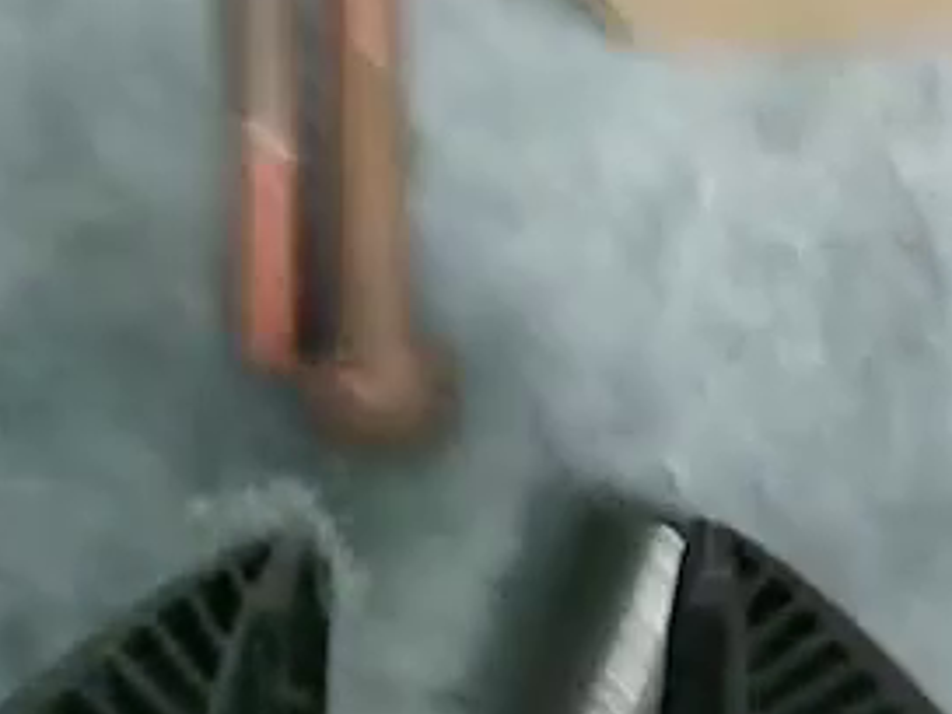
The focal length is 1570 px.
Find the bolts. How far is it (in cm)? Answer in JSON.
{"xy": [306, 141], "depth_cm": 19.7}
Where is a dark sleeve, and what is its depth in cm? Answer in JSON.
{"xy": [586, 659], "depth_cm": 17.0}
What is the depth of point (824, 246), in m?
0.179
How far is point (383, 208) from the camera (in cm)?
18.9
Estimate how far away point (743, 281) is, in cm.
18.1
